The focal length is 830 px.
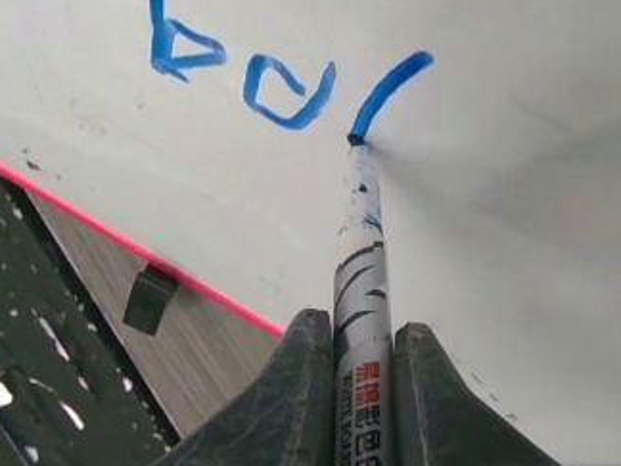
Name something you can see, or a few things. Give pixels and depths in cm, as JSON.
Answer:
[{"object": "marker", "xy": [361, 248], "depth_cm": 15.3}]

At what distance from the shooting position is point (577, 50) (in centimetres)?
13.5

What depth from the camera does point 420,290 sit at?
0.728ft

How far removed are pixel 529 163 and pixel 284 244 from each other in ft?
0.32

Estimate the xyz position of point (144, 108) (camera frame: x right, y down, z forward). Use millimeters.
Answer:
(-44, -33, 226)

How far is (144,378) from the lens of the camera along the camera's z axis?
0.34 meters

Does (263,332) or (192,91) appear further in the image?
(263,332)

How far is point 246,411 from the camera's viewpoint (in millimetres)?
101

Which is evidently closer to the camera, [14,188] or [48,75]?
[48,75]

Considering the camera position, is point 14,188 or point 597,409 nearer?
point 597,409

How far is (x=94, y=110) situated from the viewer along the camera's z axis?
0.792ft

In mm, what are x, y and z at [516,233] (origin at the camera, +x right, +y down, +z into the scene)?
(46, 0, 182)

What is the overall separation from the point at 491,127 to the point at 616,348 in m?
0.07

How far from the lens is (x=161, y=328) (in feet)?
1.11

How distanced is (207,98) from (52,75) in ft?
0.19

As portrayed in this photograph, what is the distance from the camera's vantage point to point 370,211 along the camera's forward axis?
162 mm

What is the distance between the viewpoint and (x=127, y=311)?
30.4cm

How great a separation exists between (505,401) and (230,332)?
0.404 ft
